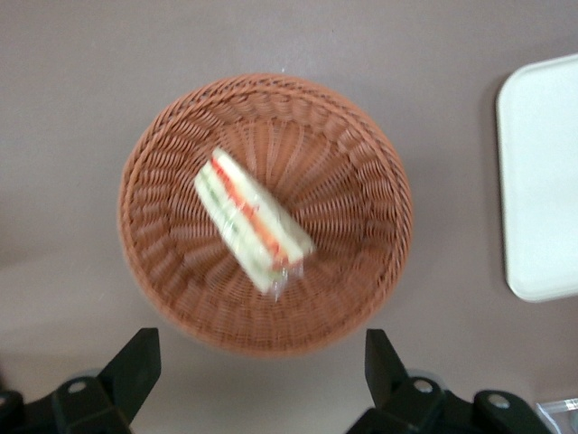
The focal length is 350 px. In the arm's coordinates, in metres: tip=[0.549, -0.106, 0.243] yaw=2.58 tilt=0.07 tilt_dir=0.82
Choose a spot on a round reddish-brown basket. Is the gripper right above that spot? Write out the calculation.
Round reddish-brown basket: pixel (351, 181)
Where the gripper would land: (277, 252)
Offset right in the image ≈ 0.075 m
Offset up in the image ≈ 0.042 m
Image right, in the arm's axes = (cos(yaw), sin(yaw)) = (cos(2.58), sin(2.58)) = (-0.846, 0.533)
Image up, in the arm's axes = (-sin(yaw), cos(yaw)) = (-0.533, -0.846)
Move = offset right · image right + offset up · image up = 0.075 · (-0.846, 0.533) + 0.042 · (-0.533, -0.846) = (-0.086, 0.004) m
New position = tip + move = (0.549, -0.106) + (-0.086, 0.004) = (0.463, -0.102) m
Distance to move = √((-0.086)² + 0.004²) = 0.086 m
Lined up (within 0.02 m)? 0.086 ≥ 0.02, so no
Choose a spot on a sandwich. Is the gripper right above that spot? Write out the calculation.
Sandwich: pixel (251, 221)
Where the gripper would land: (277, 252)
Offset right in the image ≈ -0.023 m
Offset up in the image ≈ 0.018 m
Image right, in the arm's axes = (cos(yaw), sin(yaw)) = (cos(2.58), sin(2.58)) = (-0.846, 0.533)
Image up, in the arm's axes = (-sin(yaw), cos(yaw)) = (-0.533, -0.846)
Move = offset right · image right + offset up · image up = -0.023 · (-0.846, 0.533) + 0.018 · (-0.533, -0.846) = (0.010, -0.027) m
New position = tip + move = (0.549, -0.106) + (0.010, -0.027) = (0.559, -0.133) m
Distance to move = √(0.010² + (-0.027)²) = 0.029 m
Lined up (within 0.02 m)? 0.029 ≥ 0.02, so no
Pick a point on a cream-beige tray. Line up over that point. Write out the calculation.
Cream-beige tray: pixel (543, 181)
Where the gripper would land: (277, 252)
Offset right in the image ≈ 0.291 m
Offset up in the image ≈ 0.039 m
Image right, in the arm's axes = (cos(yaw), sin(yaw)) = (cos(2.58), sin(2.58)) = (-0.846, 0.533)
Image up, in the arm's axes = (-sin(yaw), cos(yaw)) = (-0.533, -0.846)
Move = offset right · image right + offset up · image up = 0.291 · (-0.846, 0.533) + 0.039 · (-0.533, -0.846) = (-0.267, 0.122) m
New position = tip + move = (0.549, -0.106) + (-0.267, 0.122) = (0.282, 0.016) m
Distance to move = √((-0.267)² + 0.122²) = 0.294 m
Lined up to begin with (within 0.02 m)? 0.294 ≥ 0.02, so no
